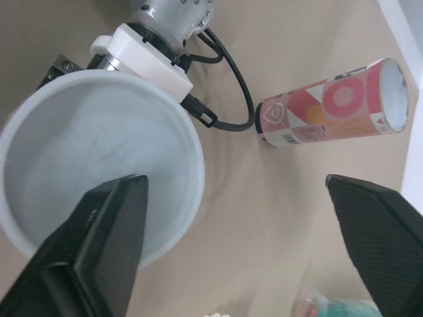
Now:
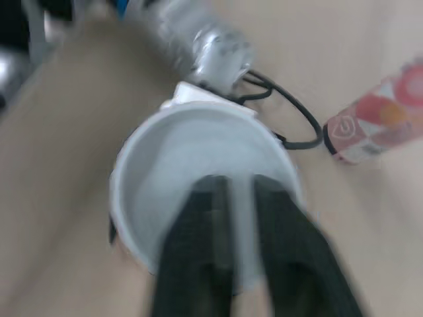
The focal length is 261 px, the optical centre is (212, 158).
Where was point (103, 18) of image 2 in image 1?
out of view
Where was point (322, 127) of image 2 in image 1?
[256, 107]
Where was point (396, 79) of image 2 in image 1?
[329, 85]
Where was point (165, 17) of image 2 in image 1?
out of view
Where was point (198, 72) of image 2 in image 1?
[151, 14]
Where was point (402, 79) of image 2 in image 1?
[332, 87]
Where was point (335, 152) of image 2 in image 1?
[261, 132]
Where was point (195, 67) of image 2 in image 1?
[149, 6]
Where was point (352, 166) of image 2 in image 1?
[271, 148]
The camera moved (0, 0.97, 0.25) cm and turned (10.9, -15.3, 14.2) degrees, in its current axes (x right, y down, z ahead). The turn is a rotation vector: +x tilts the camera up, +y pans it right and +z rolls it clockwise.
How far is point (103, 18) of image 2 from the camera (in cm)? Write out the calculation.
Match in image 1: out of view, so can't triangulate
Depth ≈ 26.5 cm
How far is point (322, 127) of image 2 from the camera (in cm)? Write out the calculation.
Match in image 1: (256, 107)
Lens distortion: small
Without the rotation = (256, 107) rotated by (-10.9, 15.3, -14.2) degrees = (321, 136)
Disparity in y = 136 - 127 = 9 px, too small to triangulate
Depth ≈ 30.7 cm
